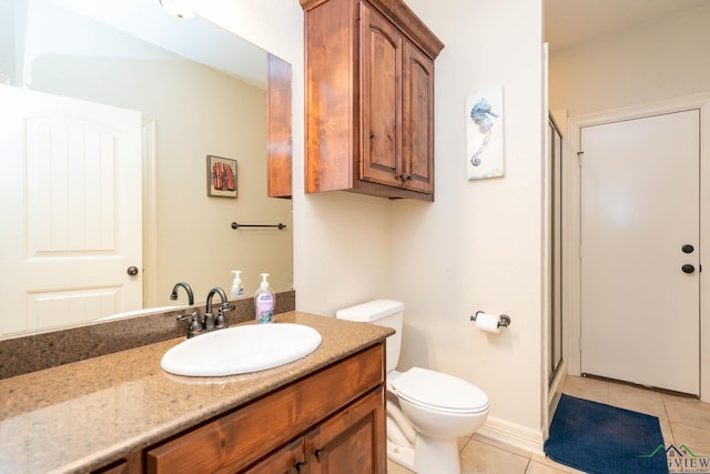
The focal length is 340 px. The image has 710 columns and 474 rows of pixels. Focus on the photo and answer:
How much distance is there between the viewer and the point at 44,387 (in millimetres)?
757

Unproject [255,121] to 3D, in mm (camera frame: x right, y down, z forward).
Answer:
(-426, -495, 1443)

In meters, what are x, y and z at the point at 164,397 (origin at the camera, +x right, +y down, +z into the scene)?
(-0.40, 0.34, 0.70)

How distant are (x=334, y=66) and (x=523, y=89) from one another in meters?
1.02

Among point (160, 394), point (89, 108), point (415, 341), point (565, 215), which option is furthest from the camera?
point (565, 215)

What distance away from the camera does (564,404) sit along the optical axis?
2254 mm

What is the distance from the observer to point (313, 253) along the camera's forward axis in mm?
1652

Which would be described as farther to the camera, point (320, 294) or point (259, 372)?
point (320, 294)

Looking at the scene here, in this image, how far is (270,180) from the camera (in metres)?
1.49

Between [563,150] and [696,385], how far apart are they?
74.0 inches

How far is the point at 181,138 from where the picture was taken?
1.22 meters

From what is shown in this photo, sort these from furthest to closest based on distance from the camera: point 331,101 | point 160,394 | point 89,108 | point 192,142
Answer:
1. point 331,101
2. point 192,142
3. point 89,108
4. point 160,394

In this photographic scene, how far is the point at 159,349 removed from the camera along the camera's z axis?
1.02 m

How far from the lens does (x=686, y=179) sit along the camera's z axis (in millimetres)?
2332

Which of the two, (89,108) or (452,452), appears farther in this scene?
(452,452)

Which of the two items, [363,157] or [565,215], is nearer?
[363,157]

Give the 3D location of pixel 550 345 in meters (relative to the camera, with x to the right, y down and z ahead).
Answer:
(1.27, 0.70, 2.18)

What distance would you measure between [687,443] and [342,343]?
216 centimetres

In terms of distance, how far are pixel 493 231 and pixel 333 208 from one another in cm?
90

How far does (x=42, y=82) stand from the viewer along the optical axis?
35.7 inches

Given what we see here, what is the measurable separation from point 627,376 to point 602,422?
760mm

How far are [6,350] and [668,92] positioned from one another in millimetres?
3695

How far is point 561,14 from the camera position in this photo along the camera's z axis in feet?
7.91
